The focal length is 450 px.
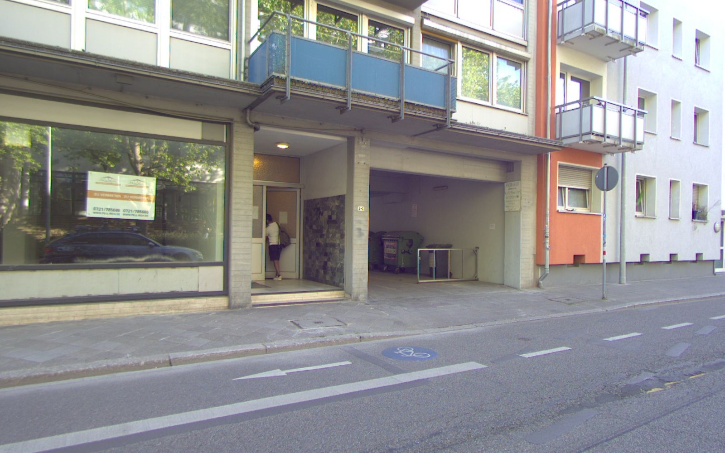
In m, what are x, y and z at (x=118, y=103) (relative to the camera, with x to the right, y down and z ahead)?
(-3.99, -1.92, 7.21)

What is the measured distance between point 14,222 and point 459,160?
438 inches

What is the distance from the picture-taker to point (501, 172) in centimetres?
1267

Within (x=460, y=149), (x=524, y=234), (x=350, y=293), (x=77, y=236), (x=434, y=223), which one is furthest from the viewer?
(x=77, y=236)

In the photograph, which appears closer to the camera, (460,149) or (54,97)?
(54,97)

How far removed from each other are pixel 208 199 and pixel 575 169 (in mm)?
10859

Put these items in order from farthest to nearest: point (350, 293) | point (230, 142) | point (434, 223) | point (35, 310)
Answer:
point (434, 223) > point (350, 293) > point (230, 142) > point (35, 310)

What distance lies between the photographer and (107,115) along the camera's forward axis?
715 cm

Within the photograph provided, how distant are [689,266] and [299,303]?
16.3 metres

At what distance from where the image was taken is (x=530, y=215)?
12.5 metres

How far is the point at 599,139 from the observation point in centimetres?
1197

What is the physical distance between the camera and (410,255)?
50.8ft

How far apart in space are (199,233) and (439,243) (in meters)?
7.58

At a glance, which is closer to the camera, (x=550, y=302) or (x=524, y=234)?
(x=550, y=302)

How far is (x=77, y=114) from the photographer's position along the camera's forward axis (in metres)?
6.93

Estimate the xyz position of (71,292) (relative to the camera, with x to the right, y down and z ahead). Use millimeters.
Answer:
(-4566, 998, 6884)

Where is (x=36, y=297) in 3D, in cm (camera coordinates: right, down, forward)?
(-496, 104, 664)

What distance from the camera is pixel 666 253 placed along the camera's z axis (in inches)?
648

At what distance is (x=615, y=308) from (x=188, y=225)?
10.0m

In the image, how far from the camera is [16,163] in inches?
415

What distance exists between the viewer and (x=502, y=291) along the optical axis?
11.0 m

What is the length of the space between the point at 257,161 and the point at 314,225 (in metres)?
2.07
